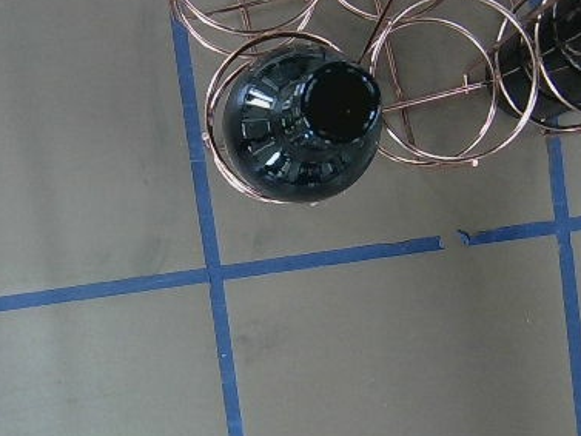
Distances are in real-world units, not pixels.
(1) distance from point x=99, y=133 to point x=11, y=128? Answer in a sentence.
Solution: They're about 5.8 centimetres apart.
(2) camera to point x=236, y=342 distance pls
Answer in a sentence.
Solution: It's 48.3 centimetres away.
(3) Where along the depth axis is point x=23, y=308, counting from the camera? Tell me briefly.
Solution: 47.1 centimetres.
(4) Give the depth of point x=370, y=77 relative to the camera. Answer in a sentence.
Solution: Its depth is about 22.7 centimetres.
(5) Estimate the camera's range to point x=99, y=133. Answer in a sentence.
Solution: It's about 47.1 centimetres away.
